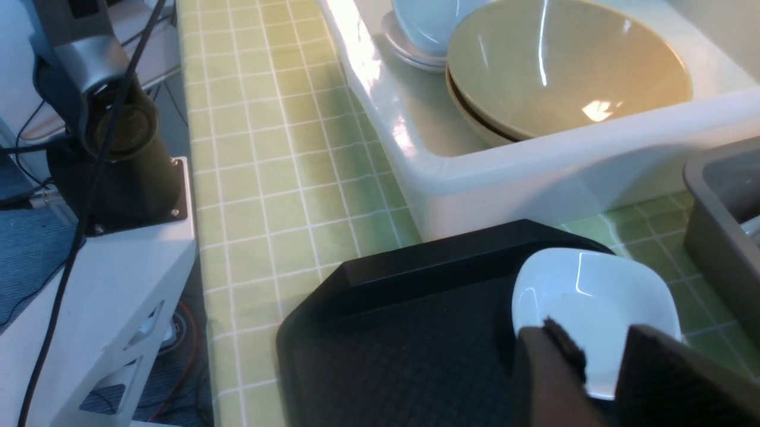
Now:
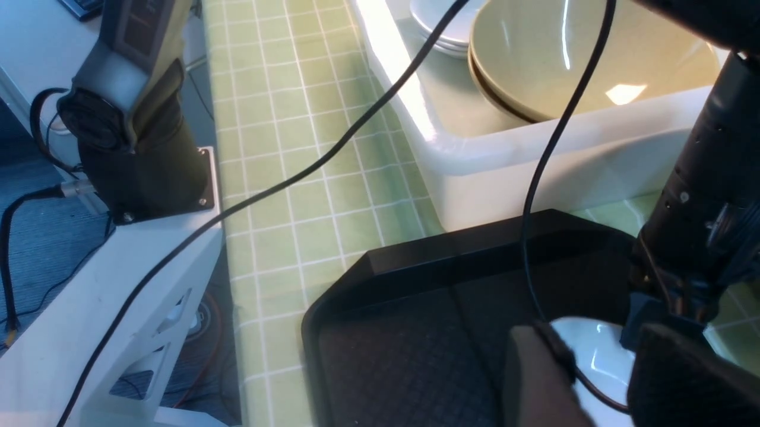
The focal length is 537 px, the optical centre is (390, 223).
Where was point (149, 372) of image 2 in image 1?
[121, 386]
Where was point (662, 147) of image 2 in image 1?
[636, 162]
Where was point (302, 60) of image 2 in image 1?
[278, 70]
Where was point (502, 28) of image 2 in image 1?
[477, 41]
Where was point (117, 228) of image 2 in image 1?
[88, 239]
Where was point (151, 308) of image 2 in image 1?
[122, 322]
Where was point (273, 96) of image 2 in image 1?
[249, 107]
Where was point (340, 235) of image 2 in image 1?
[316, 246]
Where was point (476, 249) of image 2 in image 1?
[452, 259]
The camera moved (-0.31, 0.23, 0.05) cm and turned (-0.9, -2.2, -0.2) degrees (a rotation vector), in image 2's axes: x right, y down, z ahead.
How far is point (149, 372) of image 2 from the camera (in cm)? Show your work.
In image 1: (121, 386)
Lens distortion: small
With the camera's turn undone = (121, 386) rotated by (0.9, 2.2, 0.2) degrees = (147, 373)
Parallax in x = 147 − 149 = -2 px, too small to triangulate
Estimated depth ≈ 63.1 cm
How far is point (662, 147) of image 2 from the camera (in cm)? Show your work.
In image 1: (636, 162)
Lens distortion: small
With the camera's turn undone = (636, 162) rotated by (0.9, 2.2, 0.2) degrees = (662, 153)
Parallax in y = 153 − 147 = 6 px, too small to triangulate
Estimated depth ≈ 45.5 cm
